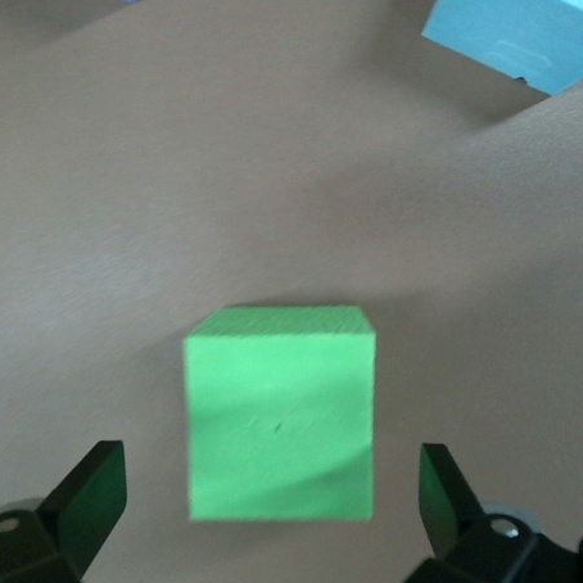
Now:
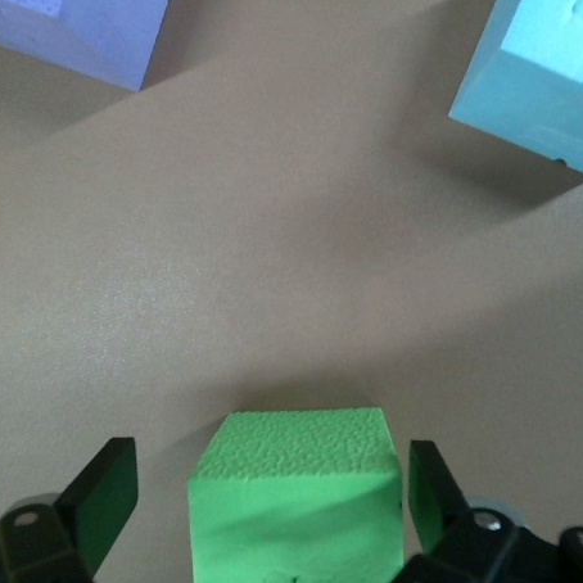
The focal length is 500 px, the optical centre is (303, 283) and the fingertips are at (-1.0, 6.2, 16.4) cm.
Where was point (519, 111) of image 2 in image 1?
[484, 24]
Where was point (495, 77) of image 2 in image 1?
out of view
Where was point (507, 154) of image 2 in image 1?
[474, 74]
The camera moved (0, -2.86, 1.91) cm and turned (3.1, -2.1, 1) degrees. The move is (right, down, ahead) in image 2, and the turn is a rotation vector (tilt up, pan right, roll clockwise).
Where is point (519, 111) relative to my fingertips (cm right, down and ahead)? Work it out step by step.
Same point in image 1: (484, 24)
Lens distortion: small
Without the rotation = (484, 24) rotated by (-3.1, 2.1, -1) degrees = (496, 51)
Disparity in y = 51 - 111 = -60 px
Pixels from centre = 51 - 283 = -232 px
Depth = (focal length · move down - pixels from centre · move ahead) / disparity = (500 · (-2.86) - (-232) · 1.91) / (-60) = (-1430 - (-443.12)) / (-60) = -986.88 / (-60) = 16.4 cm
Right of the camera = (x - centre x) · depth / focal length = (519 - 303) · 16.4 / 500 = 7.1 cm
Down from the camera = (y - centre y) · depth / focal length = (111 - 283) · 16.4 / 500 = -5.6 cm
From the fingertips = (right, down, depth) - fingertips = (7.1, -5.6, 16.4) - (-1.0, 6.2, 16.4) = (8.1, -11.8, 0.0) cm
Between the fingers? no
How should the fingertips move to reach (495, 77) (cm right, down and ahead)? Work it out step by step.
Same point in image 1: out of view, so can't triangulate
Depth ≈ 14.6 cm
Right of the camera = (x - centre x) · depth / focal length = (495 - 303) · 14.6 / 500 = 5.6 cm
Down from the camera = (y - centre y) · depth / focal length = (77 - 283) · 14.6 / 500 = -6.0 cm
From the fingertips = (right, down, depth) - fingertips = (5.6, -6.0, 14.6) - (-1.0, 6.2, 16.4) = (6.6, -12.2, -1.8) cm
Between the fingers? no
